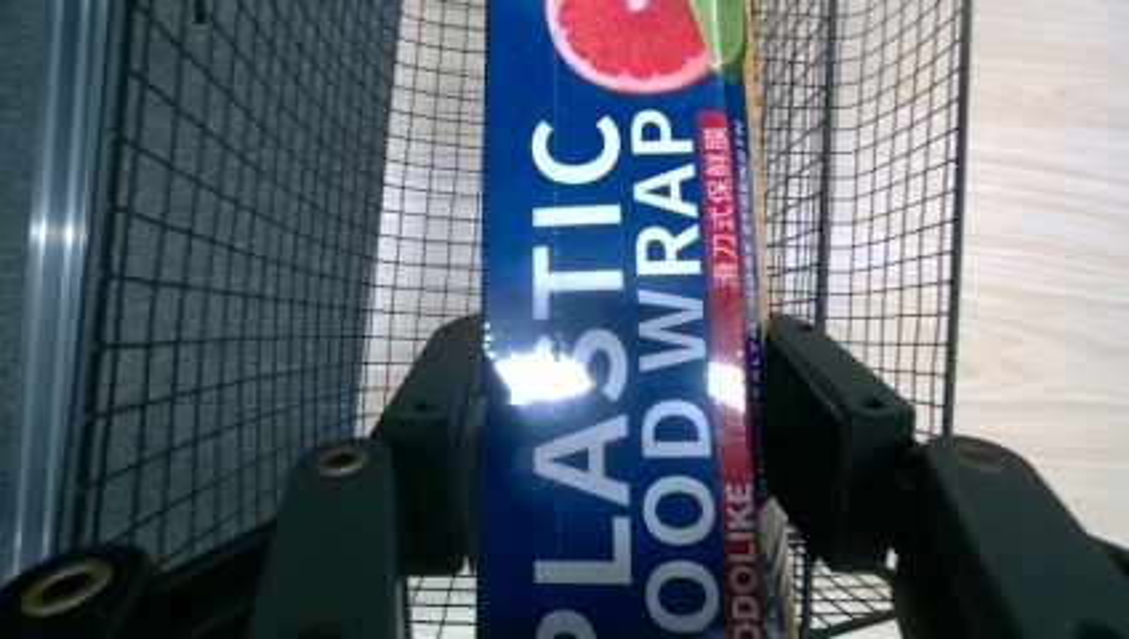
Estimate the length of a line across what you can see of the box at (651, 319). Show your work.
Physical size: about 4.0 cm
Opposite edges: (485, 319), (760, 319)
Size in pixels = 760 - 485 = 275 px
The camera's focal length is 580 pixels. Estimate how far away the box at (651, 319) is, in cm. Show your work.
Distance = focal length * physical size / size in pixels = 580 * 4.0 / 275 = 8.4 cm
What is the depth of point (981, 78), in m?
0.361
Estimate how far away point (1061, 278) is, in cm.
36.1
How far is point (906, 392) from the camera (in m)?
0.353
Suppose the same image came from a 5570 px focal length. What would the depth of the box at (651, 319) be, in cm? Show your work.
Distance = focal length * physical size / size in pixels = 5570 * 4.0 / 275 = 81.0 cm
